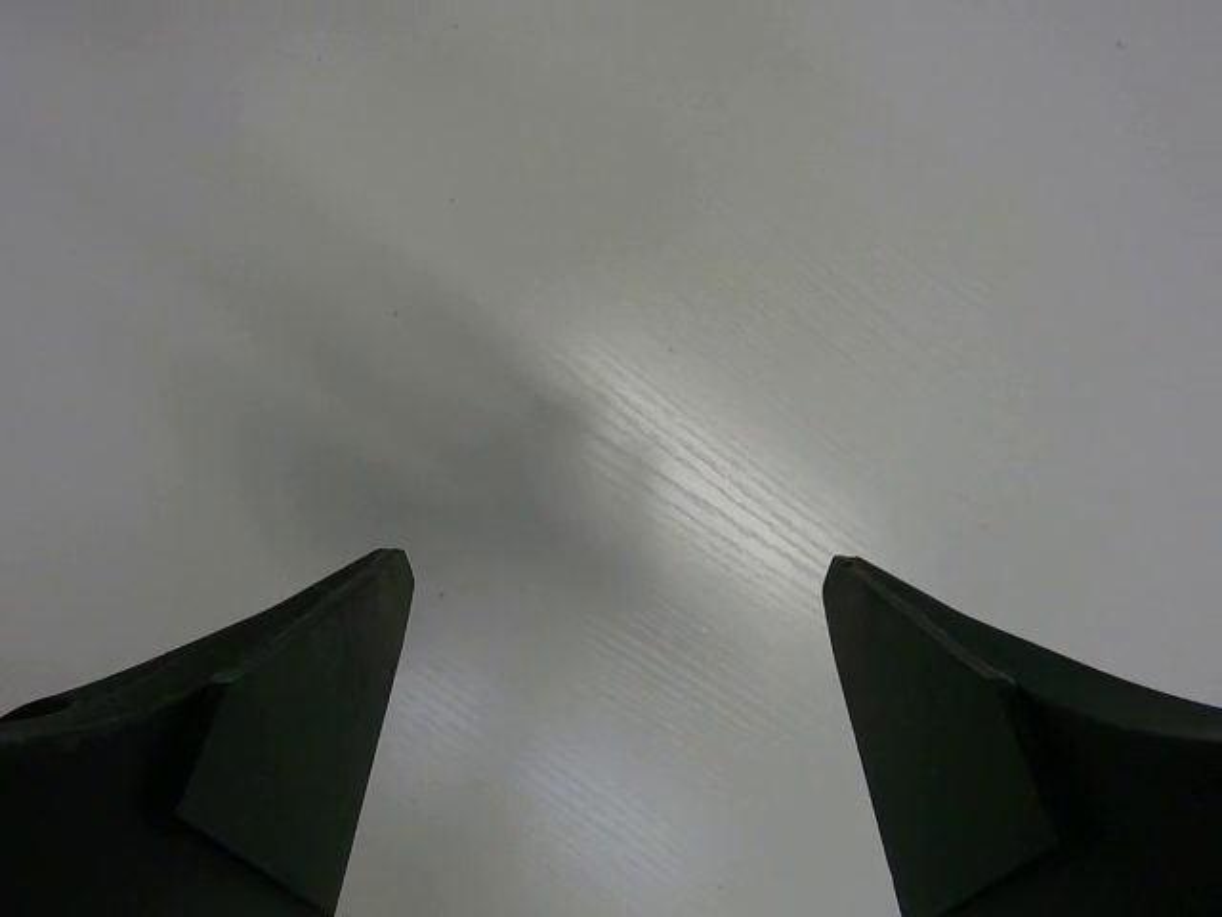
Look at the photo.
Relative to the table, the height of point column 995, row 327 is 0.0 cm.
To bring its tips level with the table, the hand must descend 15.8 cm.
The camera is 30.5 cm above the table.
